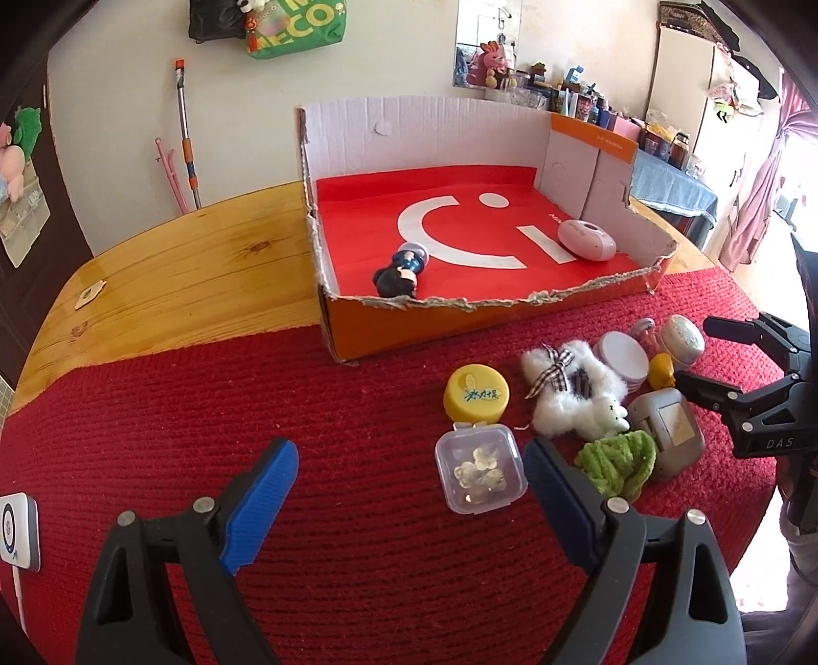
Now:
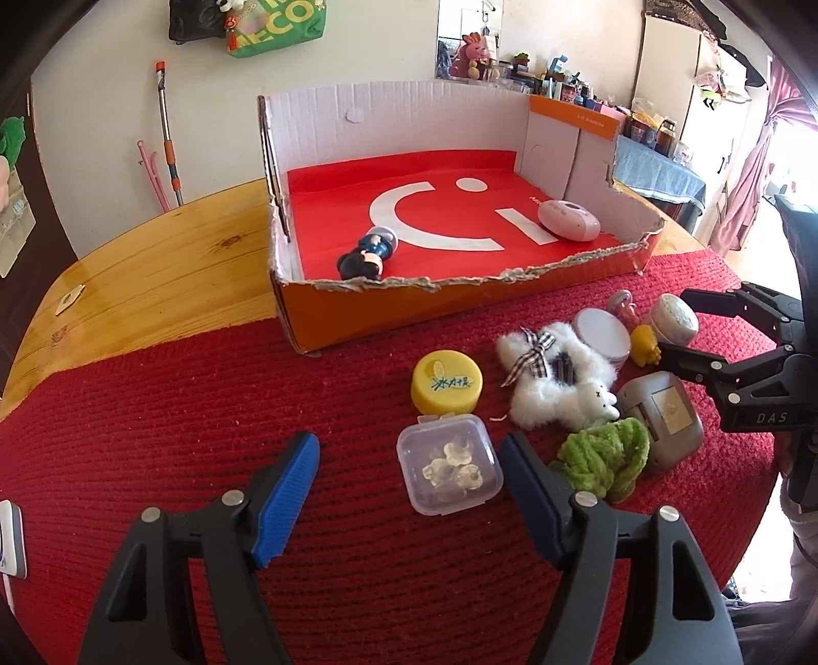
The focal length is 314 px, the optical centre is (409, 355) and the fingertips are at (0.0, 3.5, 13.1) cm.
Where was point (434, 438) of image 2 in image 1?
[468, 444]
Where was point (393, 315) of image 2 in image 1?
[428, 330]
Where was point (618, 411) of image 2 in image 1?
[629, 423]
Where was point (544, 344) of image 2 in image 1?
[564, 360]
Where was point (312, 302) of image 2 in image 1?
[357, 316]
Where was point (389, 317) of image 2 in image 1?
[424, 331]
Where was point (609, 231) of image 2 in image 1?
[624, 251]
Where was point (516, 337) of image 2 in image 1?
[539, 354]
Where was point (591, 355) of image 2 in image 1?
[605, 371]
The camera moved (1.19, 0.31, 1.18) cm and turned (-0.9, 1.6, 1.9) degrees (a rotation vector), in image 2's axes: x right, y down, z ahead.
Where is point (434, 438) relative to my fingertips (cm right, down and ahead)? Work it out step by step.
Same point in image 1: (468, 444)
Lens distortion: small
With the camera's turn undone = (468, 444) rotated by (0.9, -1.6, -1.9) degrees = (462, 436)
Shift in x = 462 − 434 = 28 px
Pixels from centre = 462 − 409 = 53 px
Depth = (focal length × move right − pixels from centre × move ahead) / shift = (314 × 1.19 − 53 × 1.18) / 28 = (373.66 − 62.54) / 28 = 311.12 / 28 = 11.1 cm
Right of the camera = (x − centre x) × depth / focal length = (434 − 409) × 11.1 / 314 = 0.9 cm
Down from the camera = (y − centre y) × depth / focal length = (438 − 355) × 11.1 / 314 = 2.9 cm
From the fingertips = (right, down, depth) − fingertips = (0.9, 2.9, 11.1) − (0.0, 3.5, 13.1) = (0.9, -0.6, -2.0) cm
Between the fingers? yes
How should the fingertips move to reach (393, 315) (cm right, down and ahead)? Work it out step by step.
Same point in image 1: (428, 330)
Lens distortion: small
With the camera's turn undone = (428, 330) rotated by (0.9, -1.6, -1.9) degrees = (418, 325)
Shift in x = 418 − 393 = 25 px
Pixels from centre = 418 − 409 = 9 px
Depth = (focal length × move right − pixels from centre × move ahead) / shift = (314 × 1.19 − 9 × 1.18) / 25 = (373.66 − 10.62) / 25 = 363.04 / 25 = 14.5 cm
Right of the camera = (x − centre x) × depth / focal length = (393 − 409) × 14.5 / 314 = -0.7 cm
Down from the camera = (y − centre y) × depth / focal length = (315 − 355) × 14.5 / 314 = -1.8 cm
From the fingertips = (right, down, depth) − fingertips = (-0.7, -1.8, 14.5) − (0.0, 3.5, 13.1) = (-0.7, -5.3, 1.4) cm
Between the fingers? no
